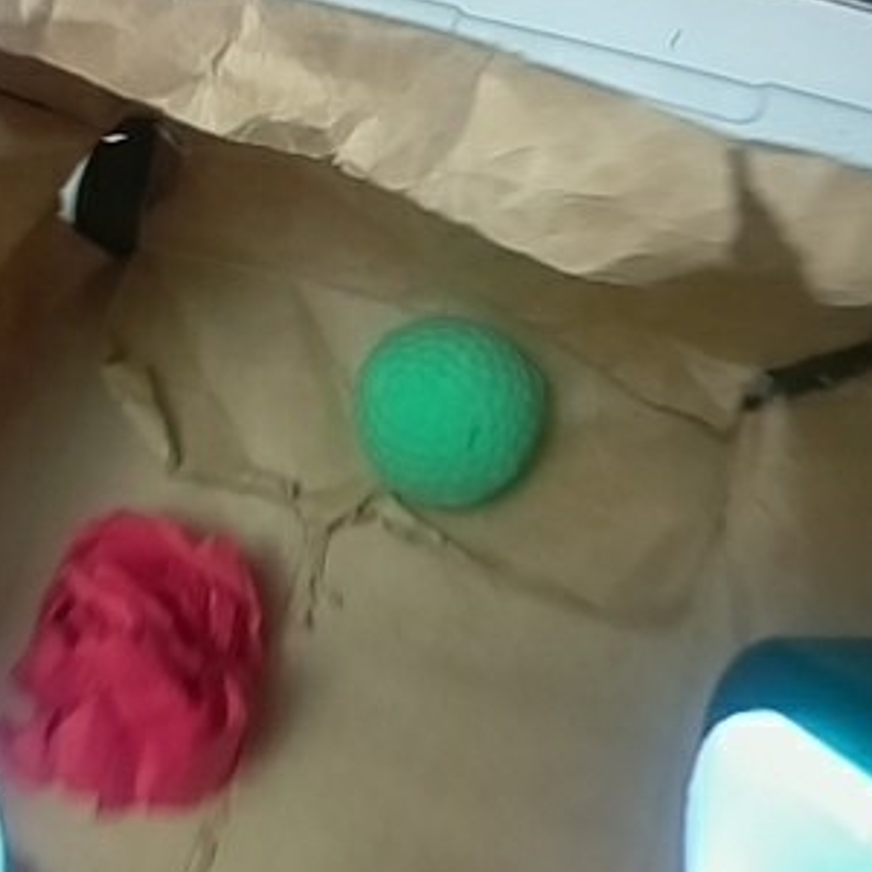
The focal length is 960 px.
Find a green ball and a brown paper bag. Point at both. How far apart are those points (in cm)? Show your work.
Green ball: pixel (451, 408), depth ~ 18.8 cm
Brown paper bag: pixel (382, 149), depth ~ 12.0 cm
Gap in the image plane ~ 3.8 cm
Depth gap = 18.8 - 12.0 = 6.8 cm
Distance = sqrt(gap in the image plane**2 + depth gap**2) = sqrt(3.8**2 + 6.8**2) = 7.8 cm
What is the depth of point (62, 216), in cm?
22.1
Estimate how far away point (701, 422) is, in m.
0.22
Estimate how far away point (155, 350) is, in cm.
22.3
